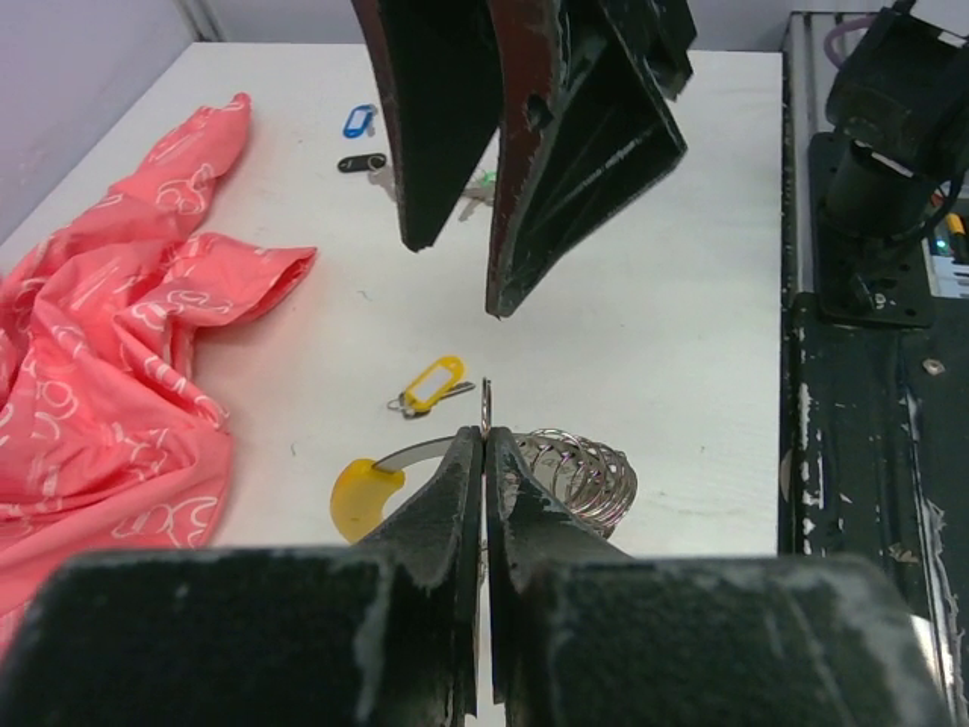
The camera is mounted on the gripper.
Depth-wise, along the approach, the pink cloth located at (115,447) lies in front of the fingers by 4.5 in.
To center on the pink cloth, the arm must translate left.
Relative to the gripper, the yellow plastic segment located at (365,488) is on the left.
